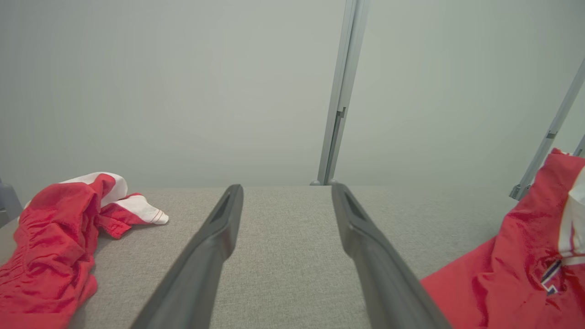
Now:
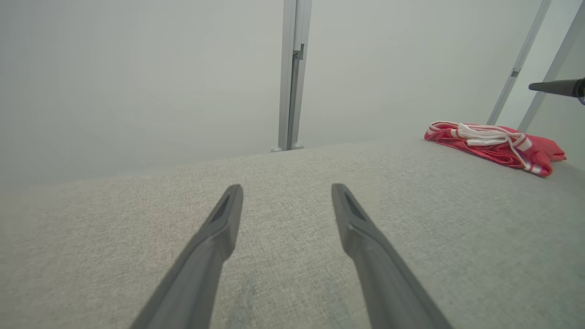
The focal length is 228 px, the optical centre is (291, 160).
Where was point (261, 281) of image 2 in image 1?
[300, 246]
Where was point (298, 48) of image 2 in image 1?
[340, 110]
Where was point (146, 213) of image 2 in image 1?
[245, 210]
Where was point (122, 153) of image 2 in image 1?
[208, 171]
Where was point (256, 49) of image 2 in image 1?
[309, 109]
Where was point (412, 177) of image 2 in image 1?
[400, 215]
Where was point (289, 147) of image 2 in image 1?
[326, 182]
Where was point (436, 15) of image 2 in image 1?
[462, 86]
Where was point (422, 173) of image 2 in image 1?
[409, 213]
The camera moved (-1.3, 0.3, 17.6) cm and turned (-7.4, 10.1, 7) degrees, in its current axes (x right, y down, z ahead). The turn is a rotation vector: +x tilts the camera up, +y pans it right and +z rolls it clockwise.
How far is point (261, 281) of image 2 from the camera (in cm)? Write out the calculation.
Match in image 1: (300, 246)
Lens distortion: small
Without the rotation = (300, 246) rotated by (7.4, -10.1, -7) degrees = (268, 215)
Parallax in y = 215 - 281 = -66 px
Pixels from centre = 215 - 160 = 55 px
Depth = (focal length · move down - pixels from centre · move ahead) / parallax = (228 · 0.3 - 55 · 17.6) / (-66) = (68.4 - 968) / (-66) = -899.6 / (-66) = 13.6 cm
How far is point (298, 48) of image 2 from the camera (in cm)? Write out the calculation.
Match in image 1: (340, 110)
Lens distortion: small
Without the rotation = (340, 110) rotated by (7.4, -10.1, -7) degrees = (292, 76)
Parallax in y = 76 - 48 = 28 px
Pixels from centre = 76 - 160 = -84 px
Depth = (focal length · move down - pixels from centre · move ahead) / parallax = (228 · 0.3 - (-84) · 17.6) / 28 = (68.4 - (-1478.4)) / 28 = 1546.8 / 28 = 55.2 cm
